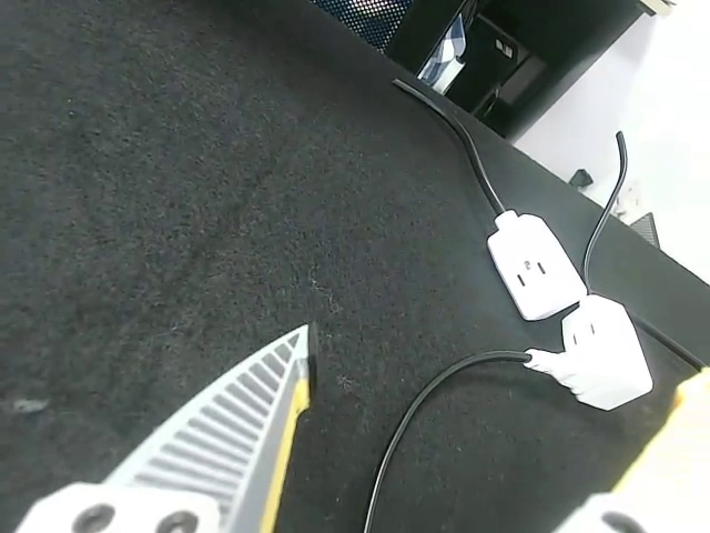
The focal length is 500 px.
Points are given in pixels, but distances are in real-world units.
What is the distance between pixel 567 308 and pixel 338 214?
0.131 metres

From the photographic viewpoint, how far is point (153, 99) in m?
0.218

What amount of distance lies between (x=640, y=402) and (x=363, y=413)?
0.172 metres

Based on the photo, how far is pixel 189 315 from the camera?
17.3cm

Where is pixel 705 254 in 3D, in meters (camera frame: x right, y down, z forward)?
(0.651, -0.010, 0.909)

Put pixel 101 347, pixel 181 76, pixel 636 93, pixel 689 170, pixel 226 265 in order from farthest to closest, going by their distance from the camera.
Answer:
pixel 636 93 > pixel 689 170 > pixel 181 76 > pixel 226 265 > pixel 101 347

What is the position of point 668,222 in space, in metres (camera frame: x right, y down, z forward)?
(0.650, -0.075, 1.013)

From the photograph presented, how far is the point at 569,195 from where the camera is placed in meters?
0.344

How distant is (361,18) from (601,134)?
102.9 centimetres

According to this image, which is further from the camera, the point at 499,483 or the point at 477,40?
the point at 477,40

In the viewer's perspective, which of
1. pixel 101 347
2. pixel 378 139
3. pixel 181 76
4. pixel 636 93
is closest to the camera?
pixel 101 347

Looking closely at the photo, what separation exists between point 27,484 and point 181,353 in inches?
2.09

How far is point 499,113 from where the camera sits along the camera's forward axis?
1.457 meters

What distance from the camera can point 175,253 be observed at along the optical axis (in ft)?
0.601

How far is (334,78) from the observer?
29.3cm

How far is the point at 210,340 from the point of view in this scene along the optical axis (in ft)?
0.564

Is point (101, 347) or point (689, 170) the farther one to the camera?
point (689, 170)

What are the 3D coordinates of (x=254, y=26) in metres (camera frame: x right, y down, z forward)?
(-0.050, -0.131, 0.283)

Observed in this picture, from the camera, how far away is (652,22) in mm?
1129

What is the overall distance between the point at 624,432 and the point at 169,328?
22.1 centimetres

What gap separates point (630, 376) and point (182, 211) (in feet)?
0.655

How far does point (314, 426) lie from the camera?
17.3 centimetres
